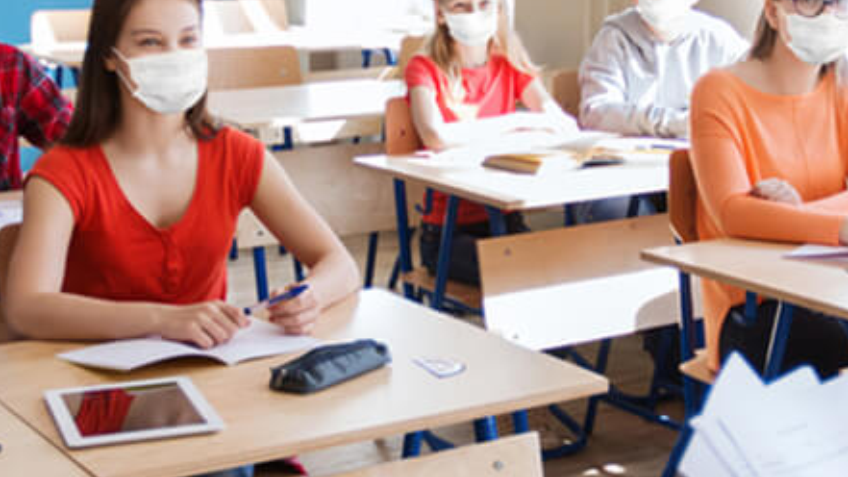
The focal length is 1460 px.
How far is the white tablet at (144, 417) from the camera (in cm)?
182.0
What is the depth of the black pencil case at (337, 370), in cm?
195.1
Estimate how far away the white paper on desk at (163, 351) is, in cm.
207.6
